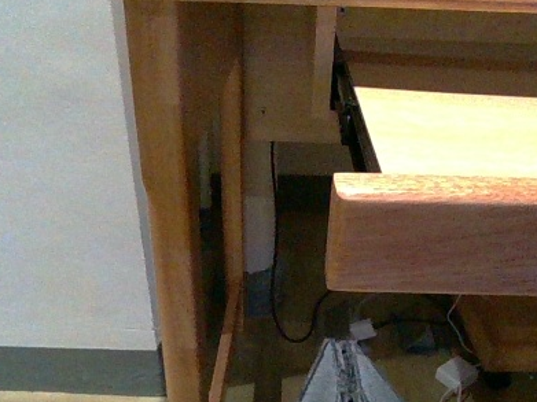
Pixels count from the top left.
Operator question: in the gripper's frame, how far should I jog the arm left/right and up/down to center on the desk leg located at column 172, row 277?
11.4cm left; 20.9cm down.
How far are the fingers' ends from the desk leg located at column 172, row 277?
41.9cm.
